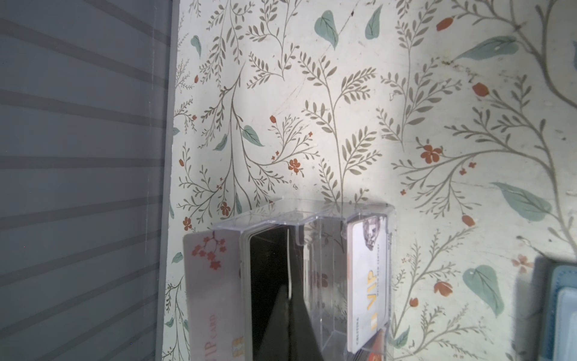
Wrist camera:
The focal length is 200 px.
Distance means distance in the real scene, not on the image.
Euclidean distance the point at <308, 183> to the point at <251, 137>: 81 mm
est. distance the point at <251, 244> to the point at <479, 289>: 167 mm
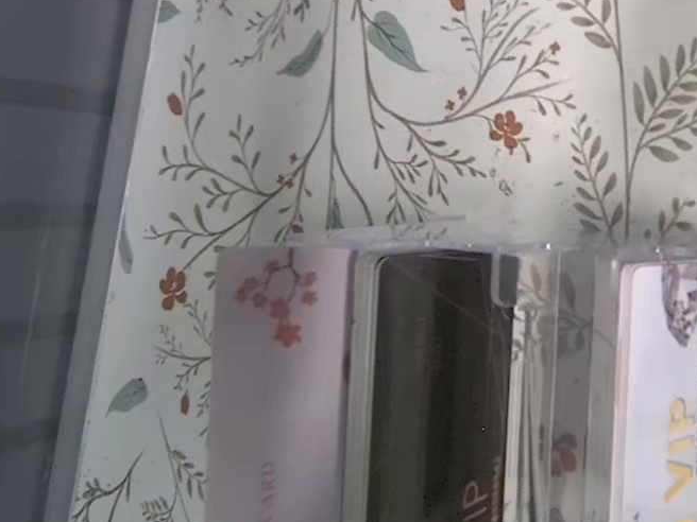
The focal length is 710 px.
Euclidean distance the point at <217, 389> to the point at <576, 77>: 146 mm
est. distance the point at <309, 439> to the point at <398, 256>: 50 mm
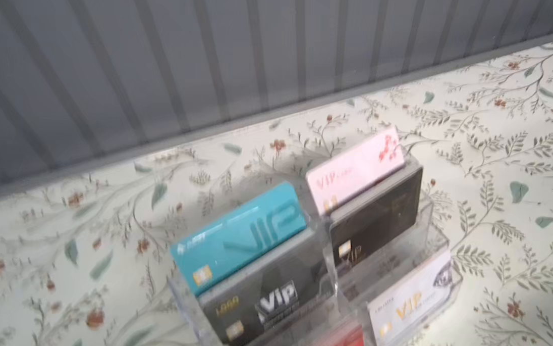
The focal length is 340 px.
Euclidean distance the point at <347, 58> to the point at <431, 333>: 352 mm
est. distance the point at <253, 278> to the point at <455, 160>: 295 mm
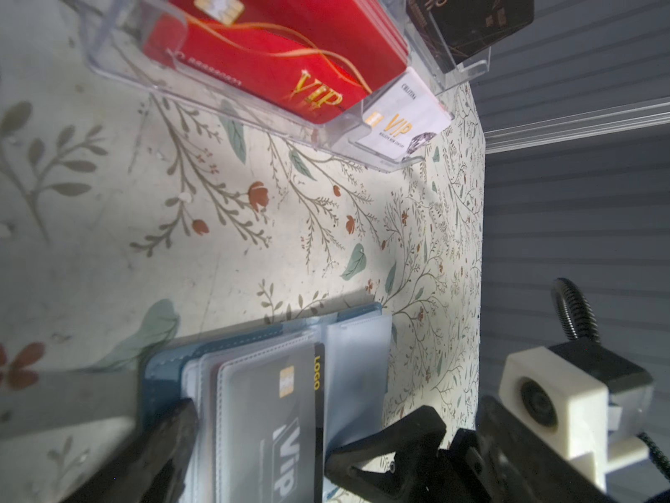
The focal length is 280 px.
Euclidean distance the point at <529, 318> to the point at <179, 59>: 756 mm
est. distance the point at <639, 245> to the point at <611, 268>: 62 mm
